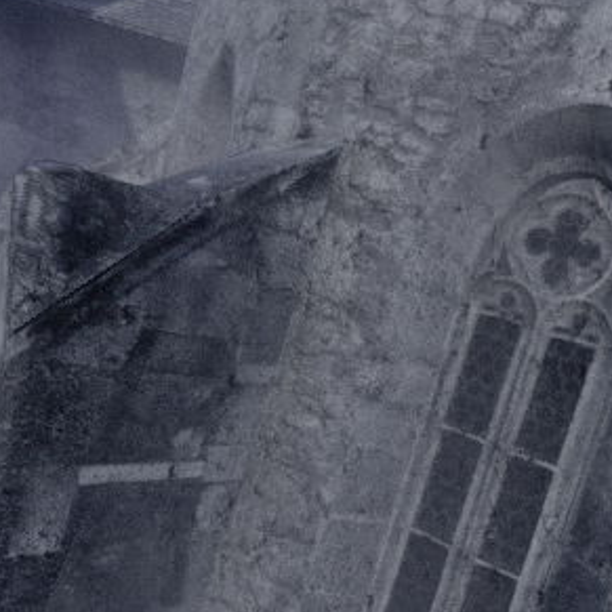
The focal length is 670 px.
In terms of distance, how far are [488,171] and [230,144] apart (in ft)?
5.32

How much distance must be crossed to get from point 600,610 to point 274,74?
309 centimetres

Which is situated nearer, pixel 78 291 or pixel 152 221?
pixel 78 291

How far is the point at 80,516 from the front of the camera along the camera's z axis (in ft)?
9.95

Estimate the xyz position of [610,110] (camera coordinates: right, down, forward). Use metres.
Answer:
(1.34, -0.86, 2.80)

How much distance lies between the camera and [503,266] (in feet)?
10.7

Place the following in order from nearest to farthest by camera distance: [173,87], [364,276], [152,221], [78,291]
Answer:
1. [78,291]
2. [152,221]
3. [364,276]
4. [173,87]

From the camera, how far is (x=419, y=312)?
325cm

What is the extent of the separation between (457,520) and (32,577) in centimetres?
191

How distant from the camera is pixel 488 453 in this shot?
3236mm

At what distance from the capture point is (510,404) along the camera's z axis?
320 cm

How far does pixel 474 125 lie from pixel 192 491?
2180 mm

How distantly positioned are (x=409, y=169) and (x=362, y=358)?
935 mm

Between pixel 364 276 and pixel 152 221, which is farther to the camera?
pixel 364 276

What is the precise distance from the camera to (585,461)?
2966 mm

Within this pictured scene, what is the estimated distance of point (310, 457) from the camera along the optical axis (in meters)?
3.38

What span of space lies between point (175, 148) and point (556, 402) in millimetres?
3483

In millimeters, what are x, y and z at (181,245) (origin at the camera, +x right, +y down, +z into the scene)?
(-484, -245, 2965)

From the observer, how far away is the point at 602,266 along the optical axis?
3.03 meters

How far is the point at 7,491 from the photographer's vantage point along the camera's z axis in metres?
2.83

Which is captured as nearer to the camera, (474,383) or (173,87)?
(474,383)

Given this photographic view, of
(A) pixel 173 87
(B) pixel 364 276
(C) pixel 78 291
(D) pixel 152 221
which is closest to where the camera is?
(C) pixel 78 291

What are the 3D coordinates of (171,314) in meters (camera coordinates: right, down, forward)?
(-0.54, 0.04, 3.03)
